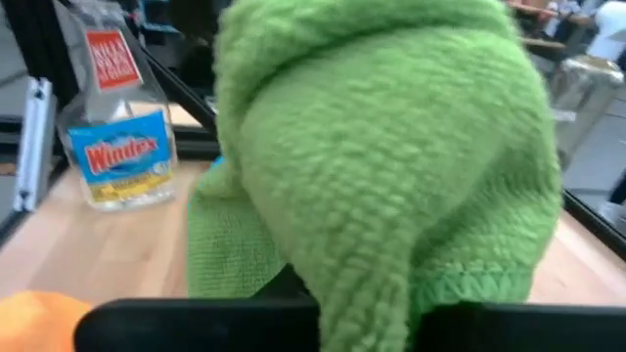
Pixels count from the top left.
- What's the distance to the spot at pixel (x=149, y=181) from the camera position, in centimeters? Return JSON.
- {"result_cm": 34.8}
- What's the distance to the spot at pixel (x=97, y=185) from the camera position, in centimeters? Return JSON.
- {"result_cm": 32.8}
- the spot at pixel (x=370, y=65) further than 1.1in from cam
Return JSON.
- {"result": true}
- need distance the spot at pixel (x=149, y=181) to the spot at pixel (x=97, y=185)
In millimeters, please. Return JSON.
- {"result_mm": 49}
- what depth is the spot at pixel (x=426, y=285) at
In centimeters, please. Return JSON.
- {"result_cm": 6.3}
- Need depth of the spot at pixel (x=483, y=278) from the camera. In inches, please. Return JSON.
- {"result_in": 2.6}
